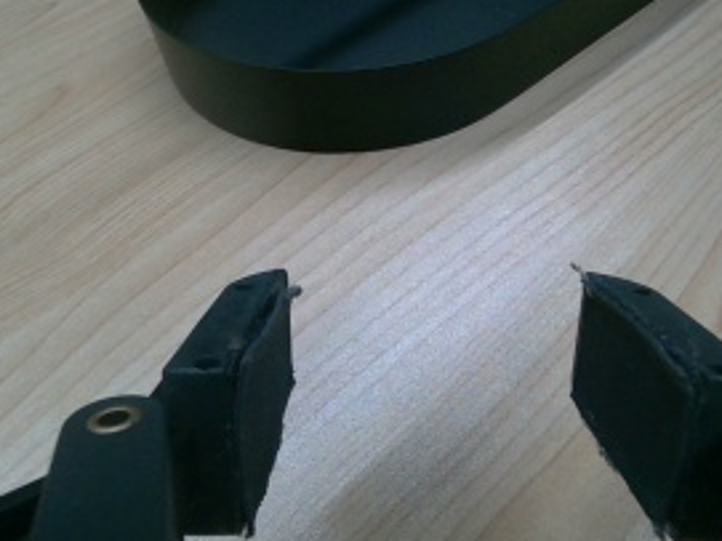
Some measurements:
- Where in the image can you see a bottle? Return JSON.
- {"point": null}
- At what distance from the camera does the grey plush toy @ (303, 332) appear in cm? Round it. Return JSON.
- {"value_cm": null}
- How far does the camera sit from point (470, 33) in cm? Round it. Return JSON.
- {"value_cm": 22}
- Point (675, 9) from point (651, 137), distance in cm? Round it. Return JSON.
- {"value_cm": 8}
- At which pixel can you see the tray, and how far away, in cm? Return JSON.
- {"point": [374, 89], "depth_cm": 17}
